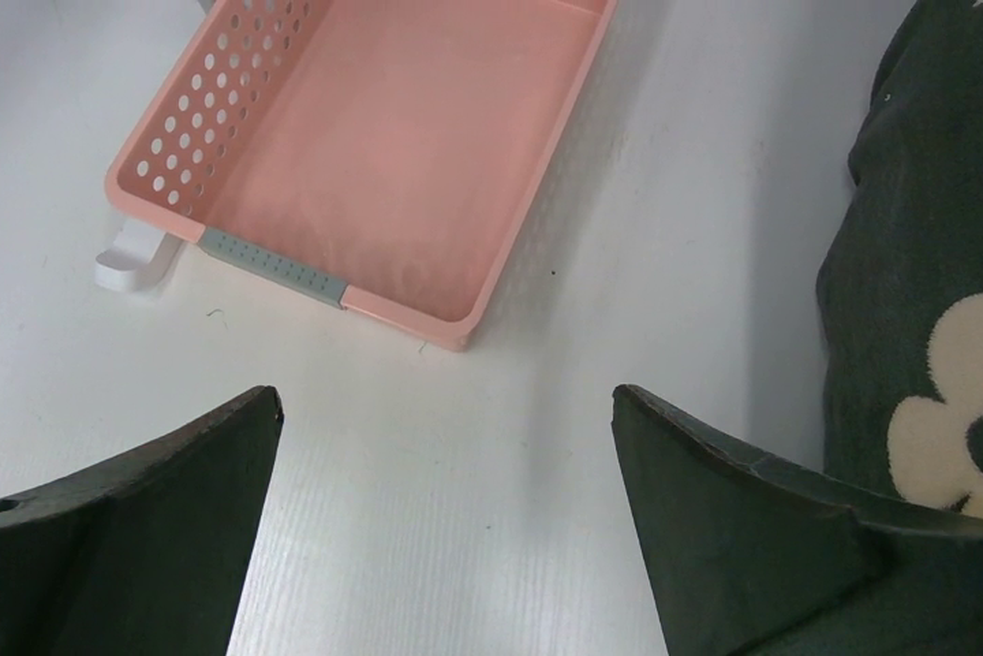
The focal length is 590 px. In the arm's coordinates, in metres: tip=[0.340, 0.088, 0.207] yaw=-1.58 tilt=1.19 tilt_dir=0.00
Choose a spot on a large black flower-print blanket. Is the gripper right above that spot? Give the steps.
Large black flower-print blanket: pixel (923, 279)
Spot straight below the gripper: (457, 463)
Offset right in the image ≈ 0.181 m
Offset up in the image ≈ 0.057 m
Image right, in the arm's axes = (cos(yaw), sin(yaw)) = (cos(-1.58), sin(-1.58)) = (-0.009, -1.000)
Image up, in the arm's axes = (-sin(yaw), cos(yaw)) = (1.000, -0.009)
Move = offset right × image right + offset up × image up = 0.181 × (-0.009, -1.000) + 0.057 × (1.000, -0.009) = (0.055, -0.182) m
Goal = tip + move = (0.340, 0.088) + (0.055, -0.182) = (0.395, -0.094) m
Distance to move = √(0.055² + (-0.182)²) = 0.190 m
Lined up (within 0.02 m)? 0.190 ≥ 0.02, so no
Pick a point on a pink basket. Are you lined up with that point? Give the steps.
Pink basket: pixel (337, 151)
Spot straight below the gripper: (457, 463)
Offset right in the image ≈ -0.078 m
Offset up in the image ≈ 0.202 m
Image right, in the arm's axes = (cos(yaw), sin(yaw)) = (cos(-1.58), sin(-1.58)) = (-0.009, -1.000)
Image up, in the arm's axes = (-sin(yaw), cos(yaw)) = (1.000, -0.009)
Move = offset right × image right + offset up × image up = -0.078 × (-0.009, -1.000) + 0.202 × (1.000, -0.009) = (0.203, 0.076) m
Goal = tip + move = (0.340, 0.088) + (0.203, 0.076) = (0.543, 0.164) m
Distance to move = √(0.203² + 0.076²) = 0.217 m
Lined up (within 0.02 m)? 0.217 ≥ 0.02, so no
